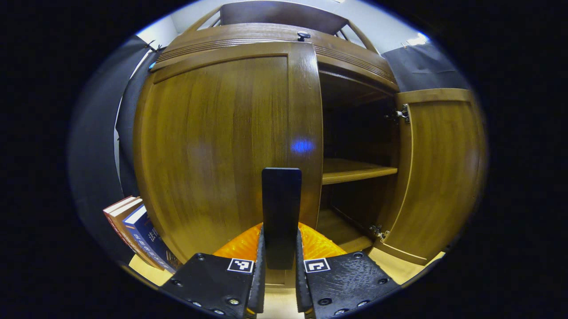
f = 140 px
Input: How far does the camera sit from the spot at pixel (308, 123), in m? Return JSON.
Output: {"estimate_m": 0.135}
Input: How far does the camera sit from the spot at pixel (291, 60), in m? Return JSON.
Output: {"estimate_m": 0.125}
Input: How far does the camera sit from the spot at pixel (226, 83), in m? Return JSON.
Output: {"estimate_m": 0.130}
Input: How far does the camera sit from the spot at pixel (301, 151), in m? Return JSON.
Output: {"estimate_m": 0.141}
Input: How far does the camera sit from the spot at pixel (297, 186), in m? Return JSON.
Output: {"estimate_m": 0.106}
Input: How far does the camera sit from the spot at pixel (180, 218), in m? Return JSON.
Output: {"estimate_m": 0.160}
